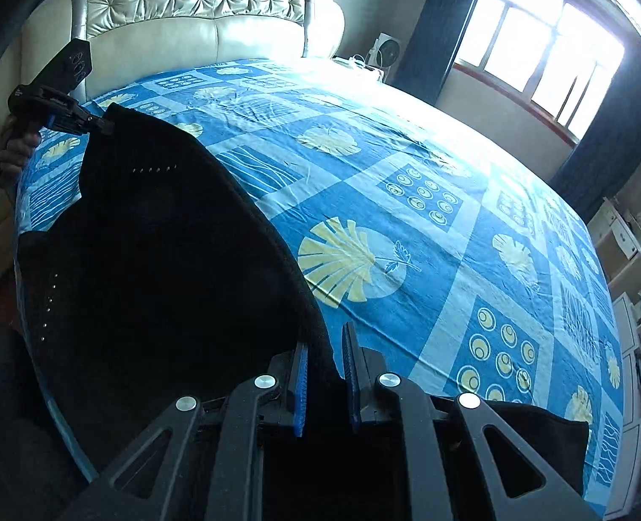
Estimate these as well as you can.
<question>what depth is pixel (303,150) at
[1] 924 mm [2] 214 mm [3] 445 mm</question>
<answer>3</answer>
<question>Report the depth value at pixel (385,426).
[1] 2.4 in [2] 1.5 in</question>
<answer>1</answer>
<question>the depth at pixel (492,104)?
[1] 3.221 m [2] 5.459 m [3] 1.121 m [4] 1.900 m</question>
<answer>4</answer>
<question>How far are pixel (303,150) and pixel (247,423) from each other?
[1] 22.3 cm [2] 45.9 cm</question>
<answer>2</answer>
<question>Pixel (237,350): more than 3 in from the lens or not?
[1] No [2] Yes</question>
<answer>2</answer>
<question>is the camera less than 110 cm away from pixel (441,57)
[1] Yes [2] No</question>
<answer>2</answer>
